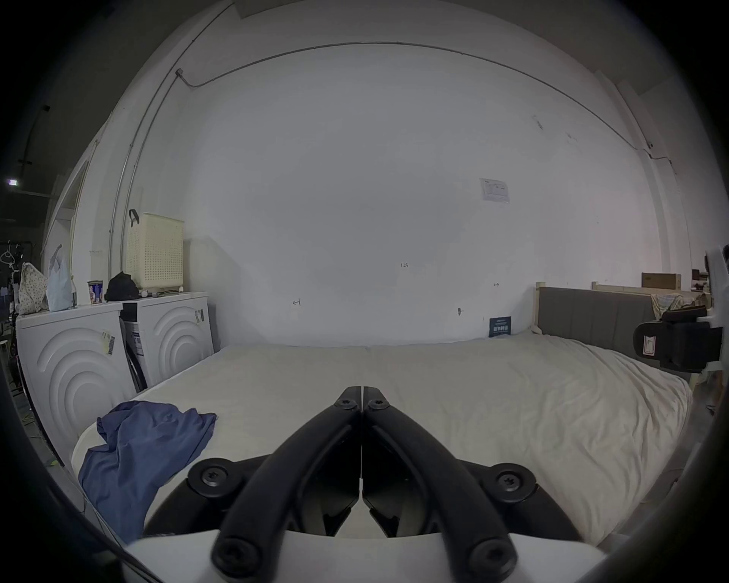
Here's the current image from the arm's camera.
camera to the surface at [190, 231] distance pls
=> approx. 1.26 meters
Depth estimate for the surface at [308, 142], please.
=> approx. 1.20 meters
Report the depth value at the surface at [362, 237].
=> approx. 1.23 meters
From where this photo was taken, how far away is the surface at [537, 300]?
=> approx. 1.15 meters
